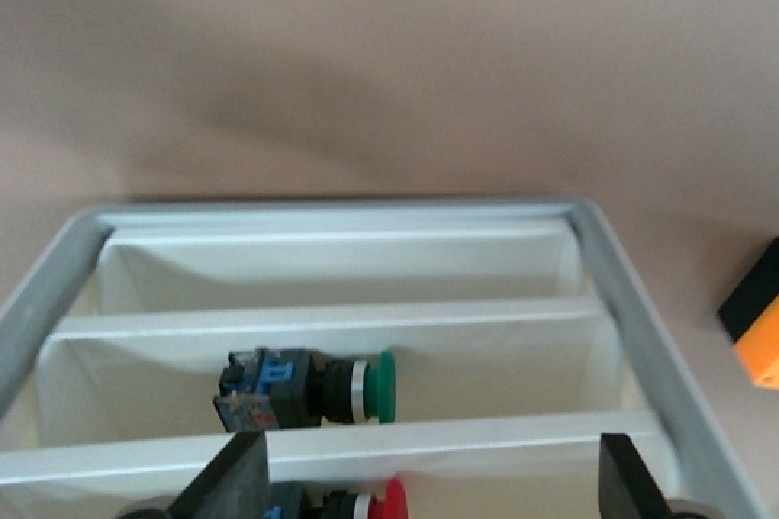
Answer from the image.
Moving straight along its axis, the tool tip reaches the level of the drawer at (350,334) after 9.5 centimeters.
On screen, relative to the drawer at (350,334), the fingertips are lower.
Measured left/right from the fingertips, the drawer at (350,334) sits 4.4 centimeters left.
